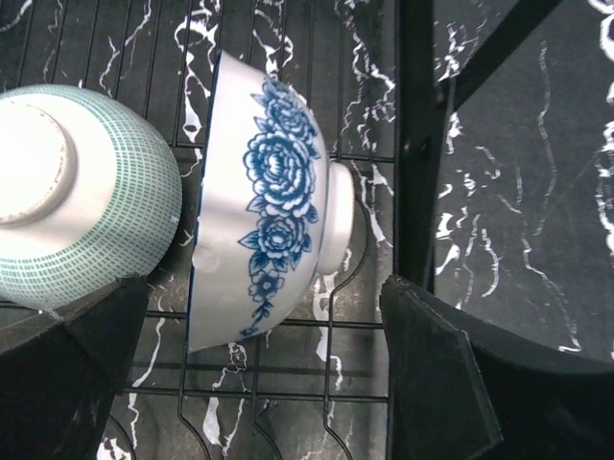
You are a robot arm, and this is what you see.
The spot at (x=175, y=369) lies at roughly 22 cm from the camera.
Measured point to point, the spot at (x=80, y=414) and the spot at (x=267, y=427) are 14 cm apart.
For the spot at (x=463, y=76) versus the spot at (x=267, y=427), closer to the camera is the spot at (x=463, y=76).
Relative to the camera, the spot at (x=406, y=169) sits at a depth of 21 cm.
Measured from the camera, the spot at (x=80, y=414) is 10 cm away.
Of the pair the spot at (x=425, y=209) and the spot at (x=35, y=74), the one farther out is the spot at (x=35, y=74).
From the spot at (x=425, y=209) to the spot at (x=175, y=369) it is 15 cm.
